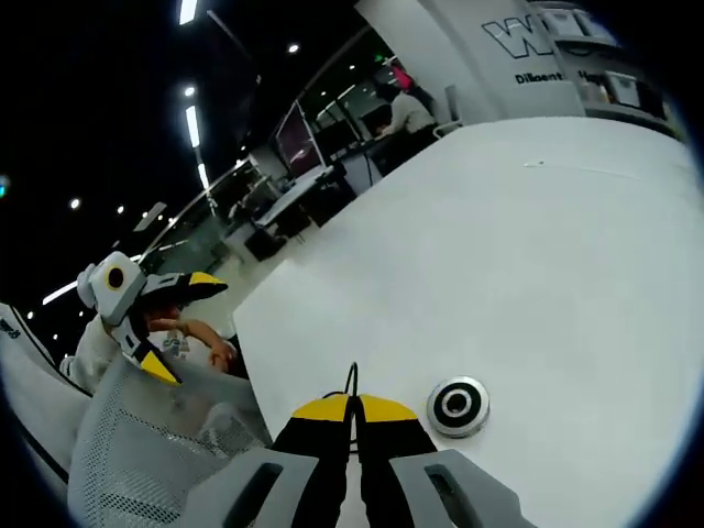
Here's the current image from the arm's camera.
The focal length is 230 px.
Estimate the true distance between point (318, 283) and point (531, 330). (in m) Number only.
0.313
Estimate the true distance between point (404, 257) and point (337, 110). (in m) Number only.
4.423
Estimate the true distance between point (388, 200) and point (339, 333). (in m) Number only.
0.351
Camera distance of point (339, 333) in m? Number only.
0.262
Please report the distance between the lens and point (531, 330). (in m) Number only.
0.142
